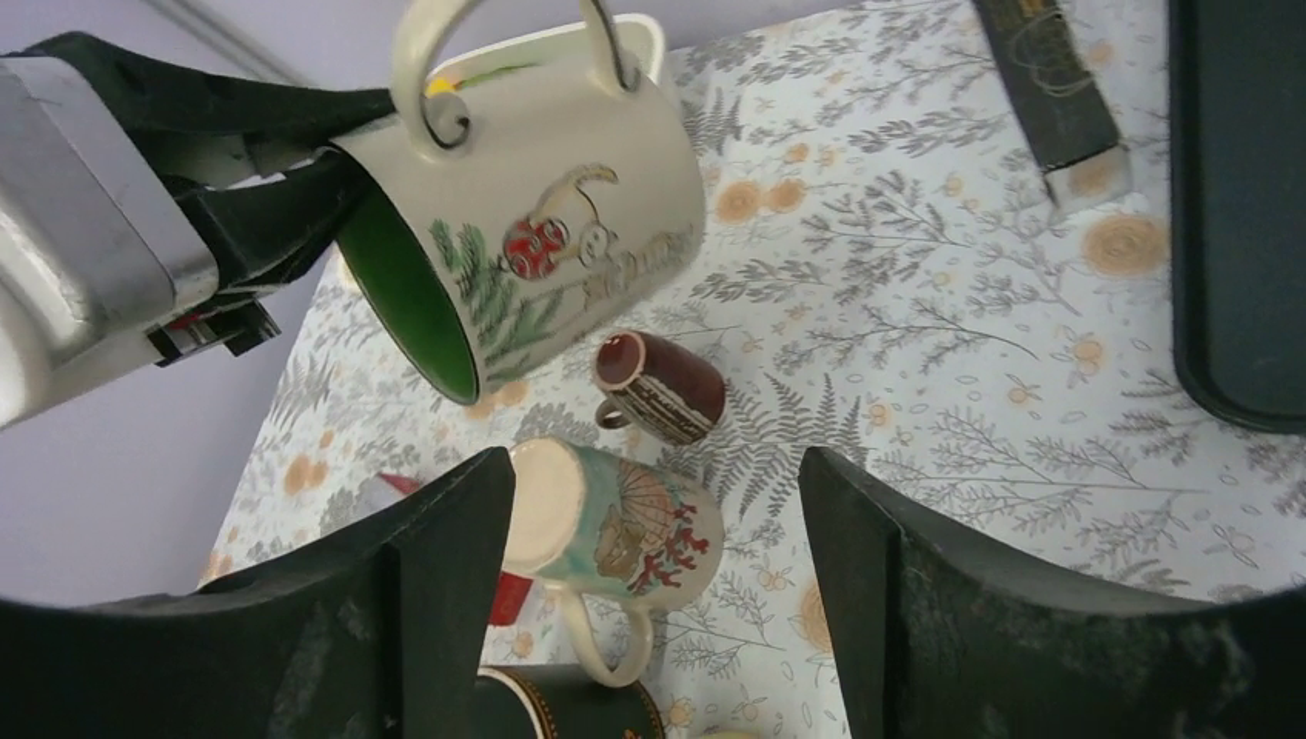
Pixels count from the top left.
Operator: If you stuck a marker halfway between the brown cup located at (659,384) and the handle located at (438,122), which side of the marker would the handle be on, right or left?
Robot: left
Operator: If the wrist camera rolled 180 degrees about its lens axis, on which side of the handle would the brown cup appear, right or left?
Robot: left
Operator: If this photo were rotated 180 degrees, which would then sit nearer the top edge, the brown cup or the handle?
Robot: the brown cup
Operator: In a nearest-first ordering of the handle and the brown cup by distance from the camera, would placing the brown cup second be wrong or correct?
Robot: correct
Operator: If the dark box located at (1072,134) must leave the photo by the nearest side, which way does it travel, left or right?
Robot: right
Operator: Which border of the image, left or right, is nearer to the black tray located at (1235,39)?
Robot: right
